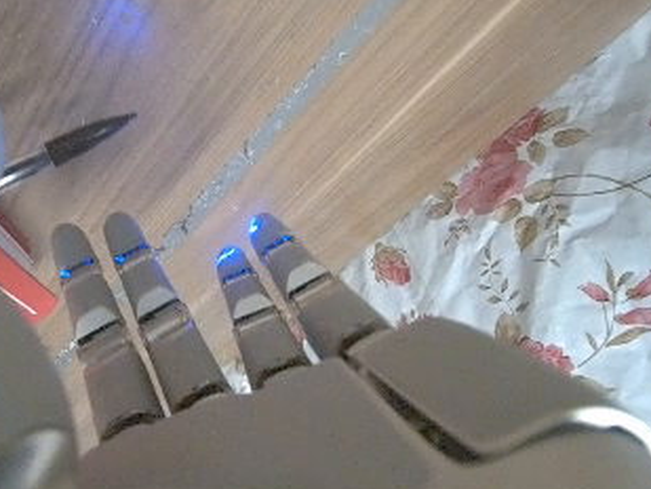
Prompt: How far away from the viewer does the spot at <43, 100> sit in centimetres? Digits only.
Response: 16.8

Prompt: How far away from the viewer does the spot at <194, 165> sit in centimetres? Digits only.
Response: 25.4

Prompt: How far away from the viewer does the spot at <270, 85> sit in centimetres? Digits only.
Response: 24.6

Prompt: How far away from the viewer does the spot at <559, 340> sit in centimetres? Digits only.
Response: 42.2

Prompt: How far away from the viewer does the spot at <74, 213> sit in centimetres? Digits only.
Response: 22.1

